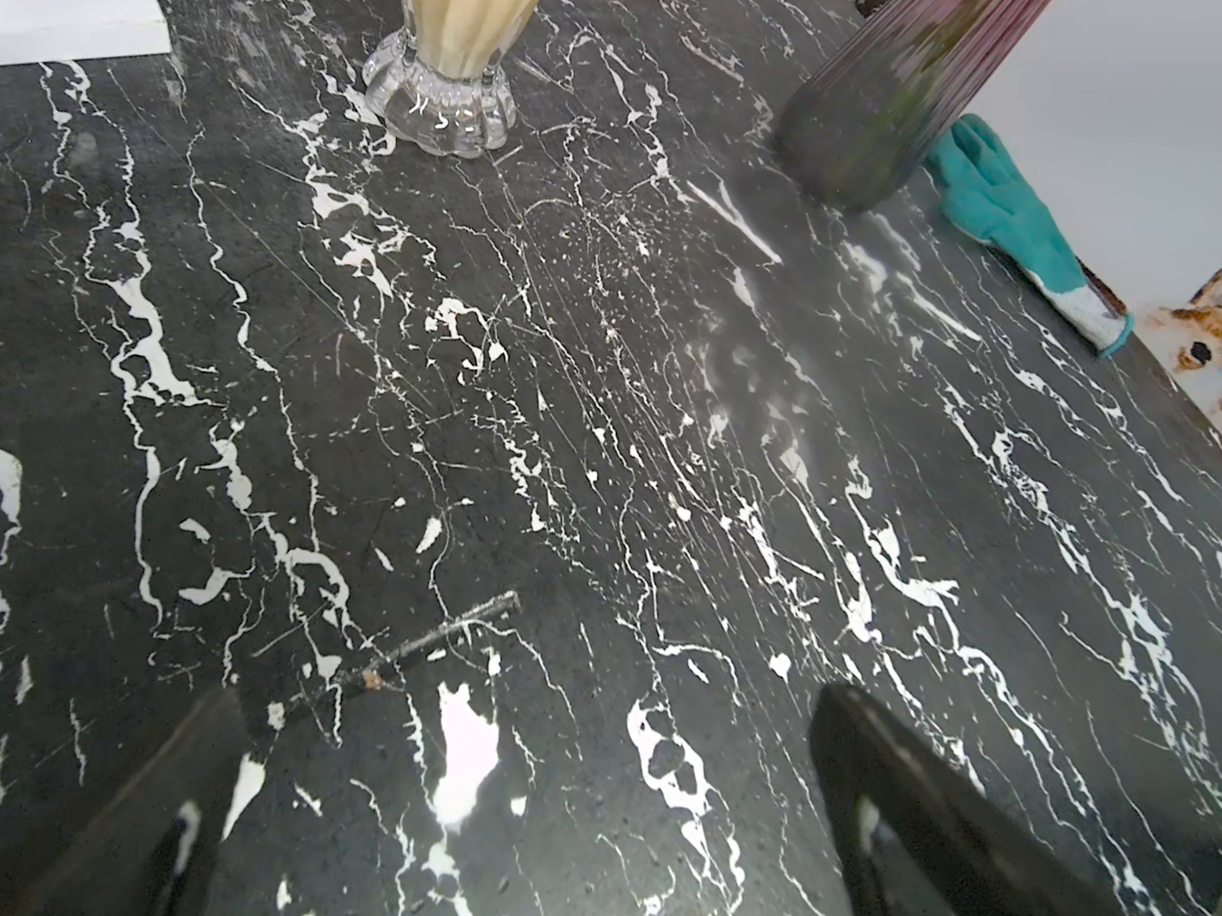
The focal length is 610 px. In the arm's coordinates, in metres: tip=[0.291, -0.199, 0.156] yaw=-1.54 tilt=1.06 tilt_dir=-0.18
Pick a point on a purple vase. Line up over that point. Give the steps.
Purple vase: at (858, 128)
Going straight down, the gripper lands at: (393, 750)
Offset right in the picture ≈ 0.268 m
Offset up in the picture ≈ 0.344 m
Picture right, in the arm's axes = (cos(yaw), sin(yaw)) = (cos(-1.54), sin(-1.54)) = (0.031, -1.000)
Picture up, in the arm's axes = (-sin(yaw), cos(yaw)) = (1.000, 0.031)
Move = offset right · picture right + offset up · picture up = 0.268 · (0.031, -1.000) + 0.344 · (1.000, 0.031) = (0.352, -0.257) m
Goal = tip + move = (0.291, -0.199) + (0.352, -0.257) = (0.643, -0.456) m
Distance to move = √(0.352² + (-0.257)²) = 0.436 m
Lined up before the move (within 0.02 m)? 0.436 ≥ 0.02, so no
